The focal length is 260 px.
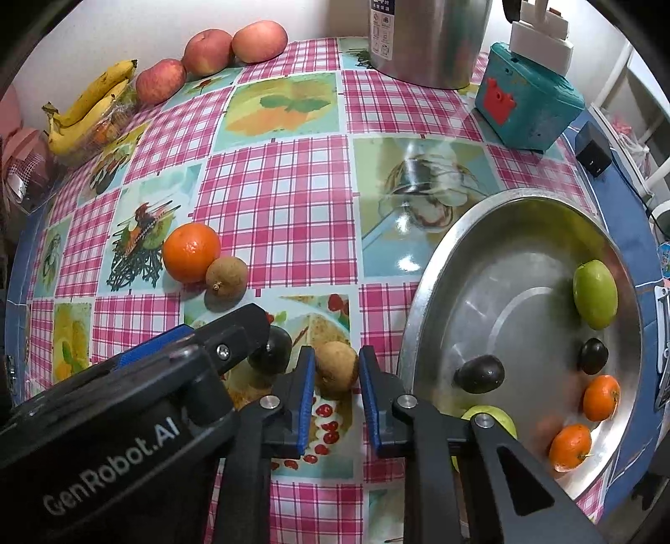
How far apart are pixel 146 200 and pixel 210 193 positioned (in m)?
0.08

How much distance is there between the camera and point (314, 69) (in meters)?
0.21

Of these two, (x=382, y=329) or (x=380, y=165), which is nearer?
(x=382, y=329)

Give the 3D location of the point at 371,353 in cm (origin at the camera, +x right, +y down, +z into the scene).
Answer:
(1.7, 3.0, 11.3)

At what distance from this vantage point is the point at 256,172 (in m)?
0.18

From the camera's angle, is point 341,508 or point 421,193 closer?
point 341,508

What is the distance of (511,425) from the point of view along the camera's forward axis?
95 mm

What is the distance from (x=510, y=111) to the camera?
0.446ft

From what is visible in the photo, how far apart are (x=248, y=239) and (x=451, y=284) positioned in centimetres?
12.9

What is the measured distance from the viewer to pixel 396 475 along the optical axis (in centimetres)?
12.0

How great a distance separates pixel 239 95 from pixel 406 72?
0.584ft

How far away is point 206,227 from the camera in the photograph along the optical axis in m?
0.14

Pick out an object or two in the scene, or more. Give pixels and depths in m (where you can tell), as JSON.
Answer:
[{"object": "dark fruit", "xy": [272, 352], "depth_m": 0.126}, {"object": "brown round fruit", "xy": [337, 370], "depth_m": 0.124}, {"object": "black adapter", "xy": [593, 154]}, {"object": "metal bowl", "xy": [423, 293], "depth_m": 0.113}, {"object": "teal box", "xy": [528, 107]}]

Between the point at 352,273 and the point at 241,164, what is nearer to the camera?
the point at 352,273

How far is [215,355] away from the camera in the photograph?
8.0 cm

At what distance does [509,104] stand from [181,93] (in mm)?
393

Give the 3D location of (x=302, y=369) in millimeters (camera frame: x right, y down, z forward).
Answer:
(-13, 33, 101)

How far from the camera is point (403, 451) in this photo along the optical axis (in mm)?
65
